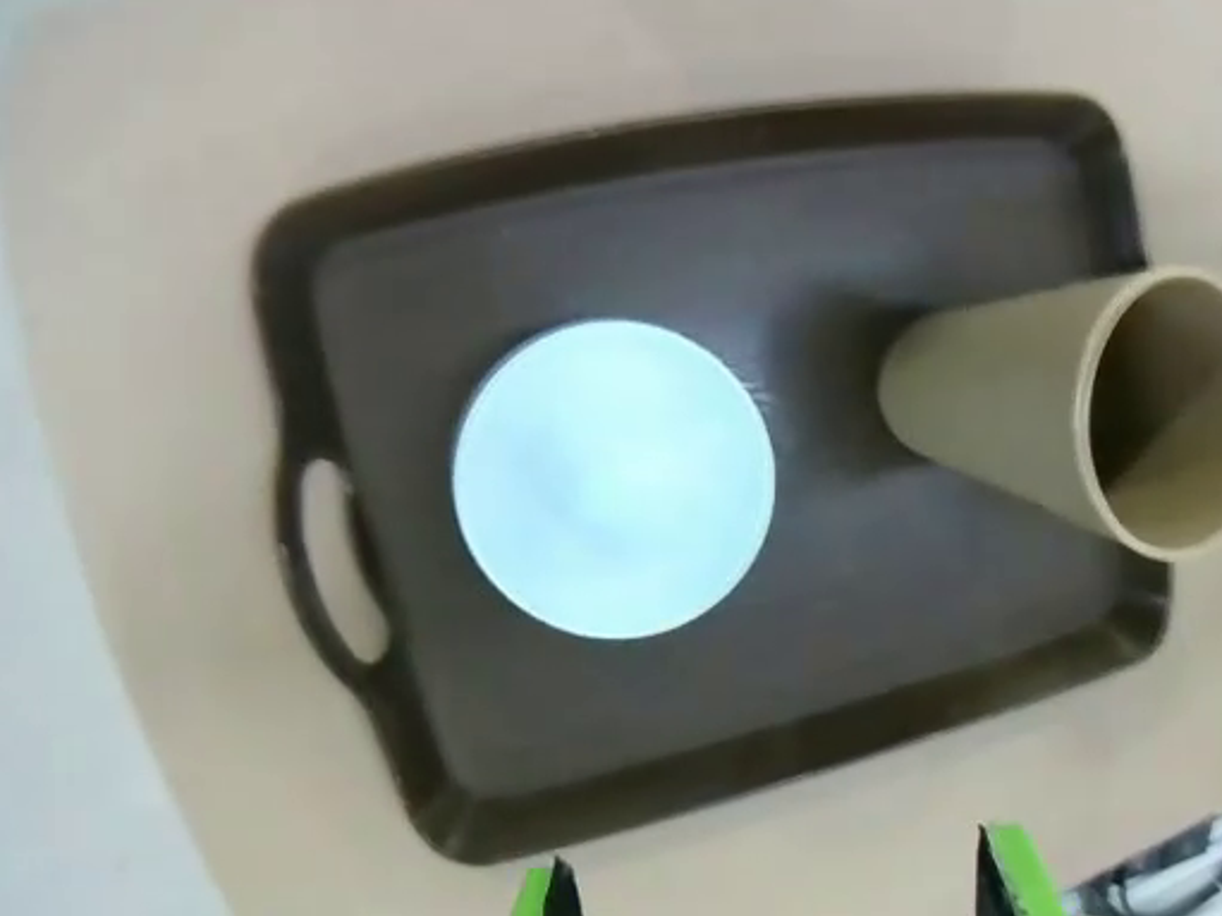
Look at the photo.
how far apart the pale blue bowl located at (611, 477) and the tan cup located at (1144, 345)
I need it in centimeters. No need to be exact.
about 21cm
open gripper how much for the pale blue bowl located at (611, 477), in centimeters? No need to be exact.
about 12cm
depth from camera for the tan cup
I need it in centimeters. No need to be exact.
about 29cm
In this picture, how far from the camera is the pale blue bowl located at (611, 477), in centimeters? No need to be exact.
about 32cm
